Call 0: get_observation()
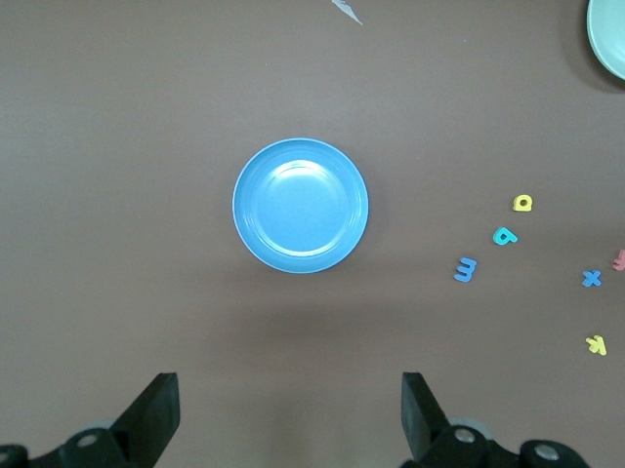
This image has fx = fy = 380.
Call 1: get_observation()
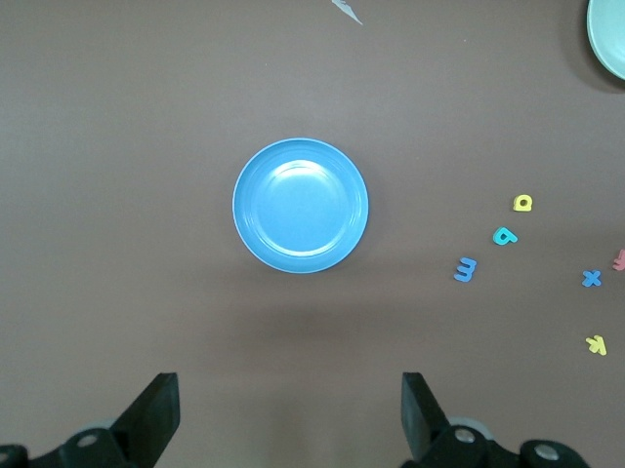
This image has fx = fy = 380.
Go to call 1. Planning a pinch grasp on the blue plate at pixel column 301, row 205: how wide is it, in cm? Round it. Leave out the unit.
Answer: 20
